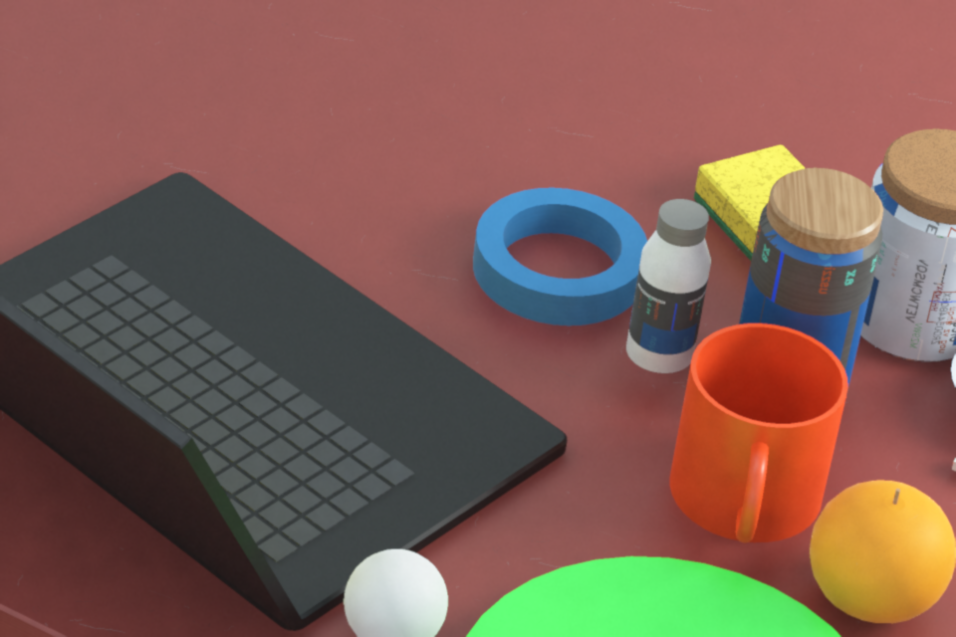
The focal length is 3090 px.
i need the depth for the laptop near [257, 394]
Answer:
Roughly 1.84 meters from the viewpoint.
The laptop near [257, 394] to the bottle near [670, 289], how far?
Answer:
Straight line: 0.26 meters.
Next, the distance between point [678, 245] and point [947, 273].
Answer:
About 0.17 meters.
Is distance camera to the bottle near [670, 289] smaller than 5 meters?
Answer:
Yes
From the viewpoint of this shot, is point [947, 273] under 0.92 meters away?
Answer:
No
